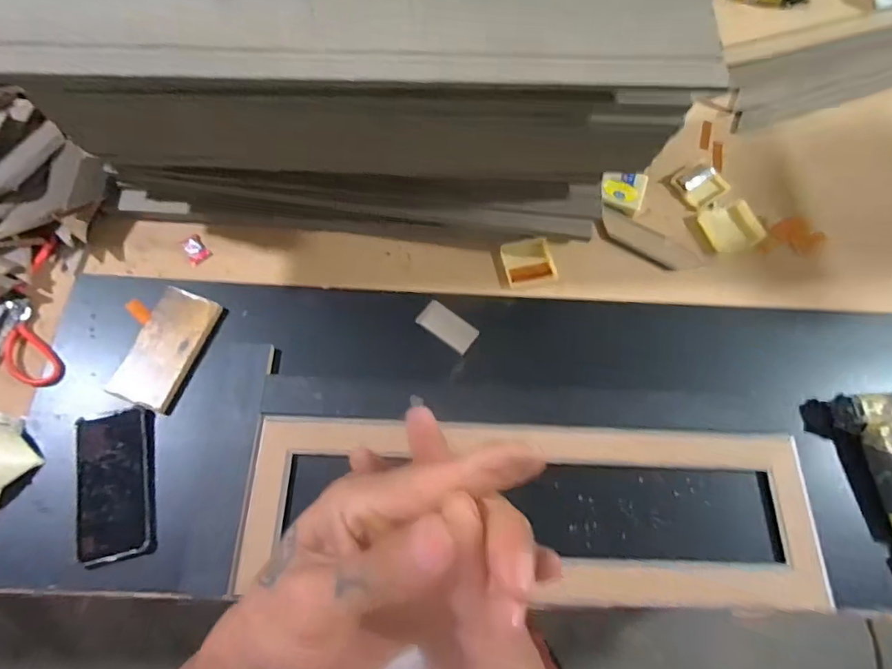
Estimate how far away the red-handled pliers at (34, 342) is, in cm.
65.5
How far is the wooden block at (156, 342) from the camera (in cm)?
65.4
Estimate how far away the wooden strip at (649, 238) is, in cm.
76.5
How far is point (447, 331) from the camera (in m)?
0.693
